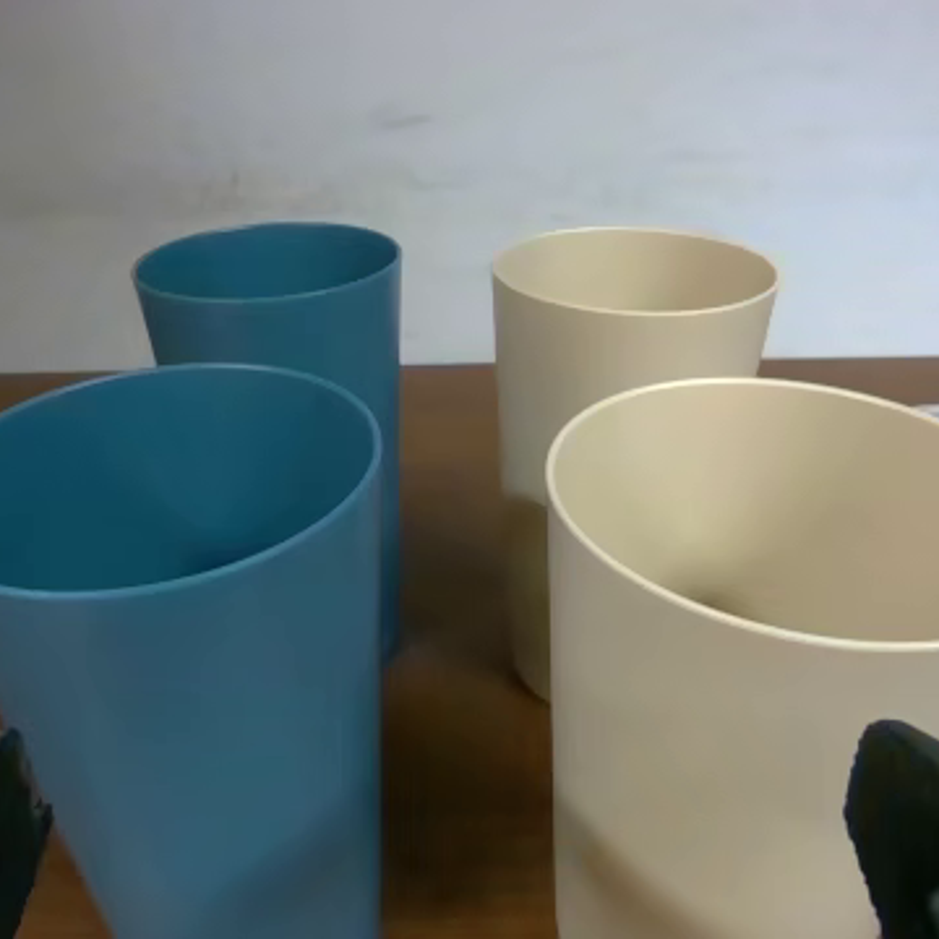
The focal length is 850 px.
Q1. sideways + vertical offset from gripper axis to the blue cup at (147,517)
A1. left 75 mm, down 30 mm

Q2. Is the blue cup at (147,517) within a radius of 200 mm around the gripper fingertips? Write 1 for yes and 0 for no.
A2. 1

